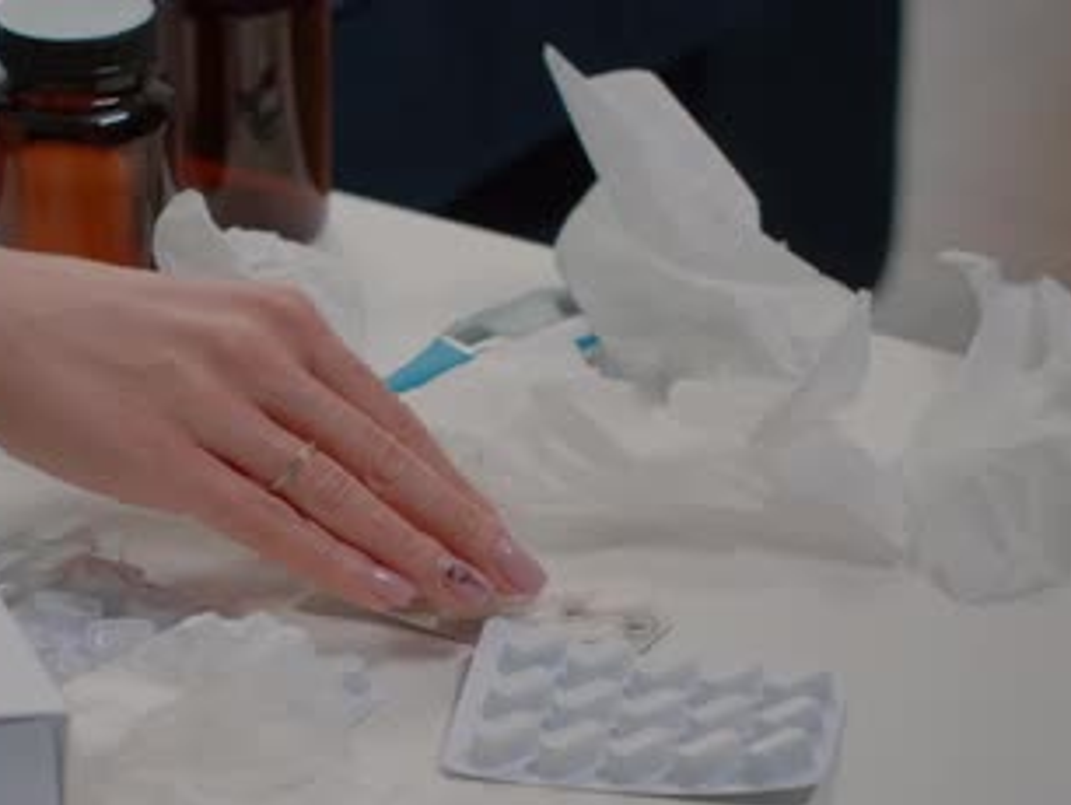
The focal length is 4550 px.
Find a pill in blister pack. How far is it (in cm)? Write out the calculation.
Location: (635, 719)
Opposite edges: (460, 701), (838, 740)
Span in pixels = sqrt((838 - 460)**2 + (740 - 701)**2) = 380 px
Real span ~ 8.2 cm
Distance = focal length * real span / span in pixels = 4550 * 8.2 / 380 = 98.2 cm
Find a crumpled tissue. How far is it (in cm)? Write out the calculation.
Location: (677, 365)
Opposite edges: (551, 50), (743, 540)
Span in pixels = sqrt((743 - 551)**2 + (540 - 50)**2) = 526 px
Real span ~ 12.7 cm
Distance = focal length * real span / span in pixels = 4550 * 12.7 / 526 = 109.9 cm
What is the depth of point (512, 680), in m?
1.00
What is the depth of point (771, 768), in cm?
97.4
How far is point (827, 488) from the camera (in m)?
1.06
